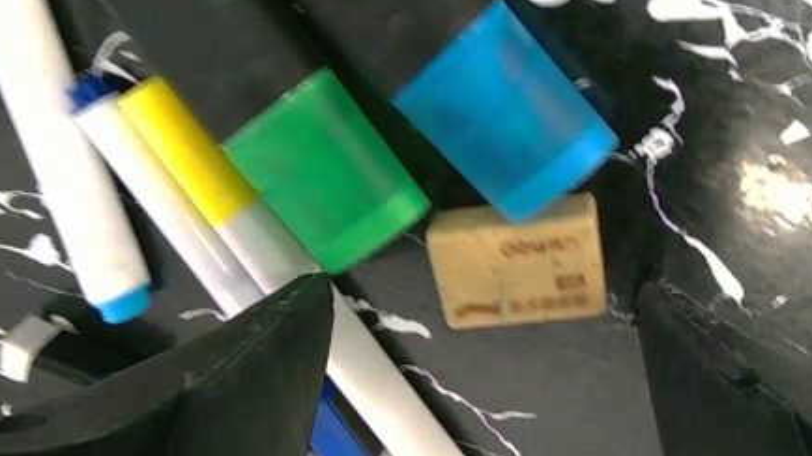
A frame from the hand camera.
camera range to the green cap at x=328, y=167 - 0.13 metres
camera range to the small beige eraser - 0.14 metres
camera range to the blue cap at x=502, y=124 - 0.13 metres
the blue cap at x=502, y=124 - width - 0.03 metres
